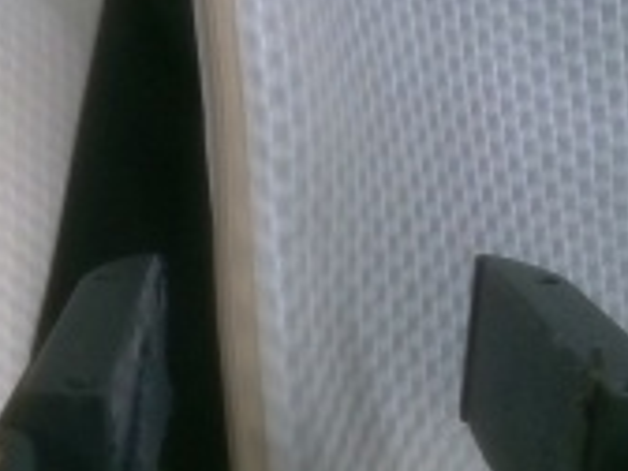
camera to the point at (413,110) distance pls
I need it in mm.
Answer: Roughly 145 mm from the viewpoint.
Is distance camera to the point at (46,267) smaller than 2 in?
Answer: no
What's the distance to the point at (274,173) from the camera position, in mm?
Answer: Close to 112 mm.
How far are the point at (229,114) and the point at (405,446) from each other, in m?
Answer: It's about 0.060 m.
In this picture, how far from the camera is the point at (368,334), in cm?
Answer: About 13.0 cm from the camera.
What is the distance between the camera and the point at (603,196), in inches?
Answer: Roughly 5.9 in from the viewpoint.
